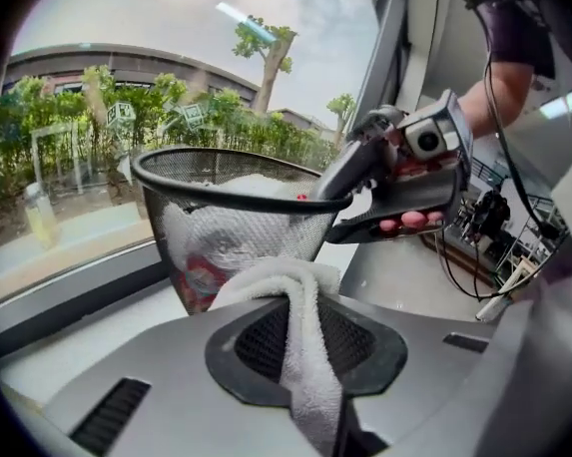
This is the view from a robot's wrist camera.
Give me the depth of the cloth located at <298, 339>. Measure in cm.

9.3 centimetres, roughly.

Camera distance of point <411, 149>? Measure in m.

About 0.101 metres.

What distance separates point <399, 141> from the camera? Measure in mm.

Approximately 111 millimetres.

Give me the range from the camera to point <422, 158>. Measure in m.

About 0.097 metres.

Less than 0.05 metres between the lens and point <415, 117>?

no

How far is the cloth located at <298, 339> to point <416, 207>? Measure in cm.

Roughly 13.8 centimetres in a straight line.

